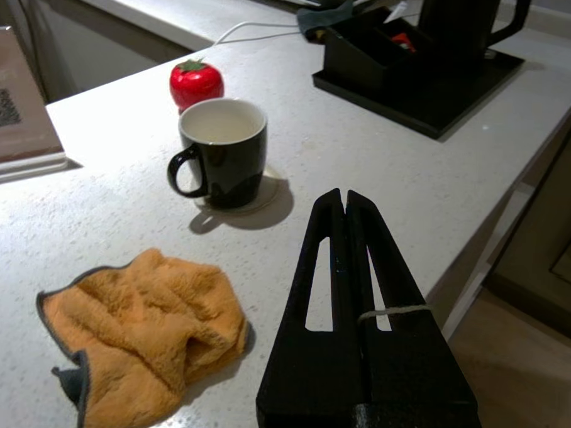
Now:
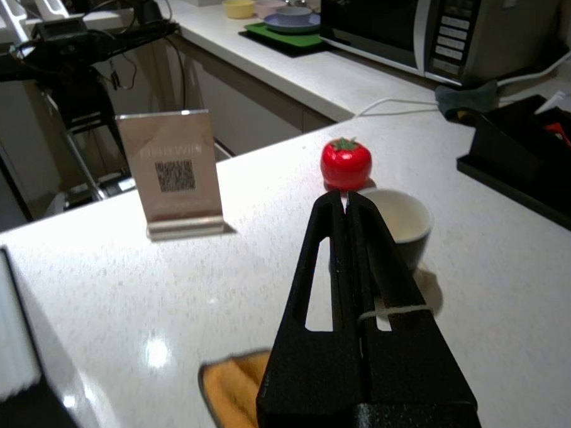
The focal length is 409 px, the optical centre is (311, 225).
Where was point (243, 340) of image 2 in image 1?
[89, 266]
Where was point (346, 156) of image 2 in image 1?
[192, 77]
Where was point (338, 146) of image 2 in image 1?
[184, 68]
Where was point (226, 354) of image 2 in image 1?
[70, 281]
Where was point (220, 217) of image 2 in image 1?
[61, 153]
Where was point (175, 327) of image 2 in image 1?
[11, 267]
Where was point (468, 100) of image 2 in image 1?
[325, 19]
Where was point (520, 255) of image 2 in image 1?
[368, 156]
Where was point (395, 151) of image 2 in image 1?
[254, 74]
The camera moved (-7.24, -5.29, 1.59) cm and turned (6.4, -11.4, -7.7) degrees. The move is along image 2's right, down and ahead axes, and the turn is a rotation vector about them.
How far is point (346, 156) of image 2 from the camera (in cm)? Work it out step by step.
Match in image 1: (192, 77)
Lens distortion: small
Without the rotation = (192, 77) rotated by (-6.4, 11.4, 7.7) degrees = (295, 122)
Parallax in x = 295 − 346 = -51 px
Pixels from centre = 295 − 311 = -16 px
Depth = (focal length × move right − pixels from centre × move ahead) ÷ parallax = (409 × (-7.24) − (-16) × 1.59) ÷ (-51) = (-2961.16 − (-25.44)) ÷ (-51) = -2935.72 ÷ (-51) = 57.6 cm
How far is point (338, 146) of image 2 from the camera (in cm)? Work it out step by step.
Match in image 1: (184, 68)
Lens distortion: small
Without the rotation = (184, 68) rotated by (-6.4, 11.4, 7.7) degrees = (289, 114)
Parallax in x = 289 − 338 = -49 px
Pixels from centre = 289 − 311 = -22 px
Depth = (focal length × move right − pixels from centre × move ahead) ÷ parallax = (409 × (-7.24) − (-22) × 1.59) ÷ (-49) = (-2961.16 − (-34.98)) ÷ (-49) = -2926.18 ÷ (-49) = 59.7 cm
